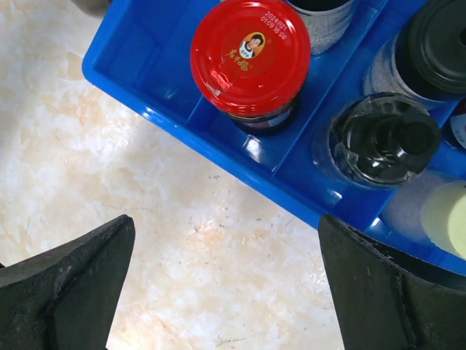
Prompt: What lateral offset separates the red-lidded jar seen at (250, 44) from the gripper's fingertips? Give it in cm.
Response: 1.3 cm to the right

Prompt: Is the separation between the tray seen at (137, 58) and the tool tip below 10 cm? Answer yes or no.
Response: no

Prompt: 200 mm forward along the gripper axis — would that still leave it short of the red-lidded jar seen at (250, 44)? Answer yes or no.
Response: no

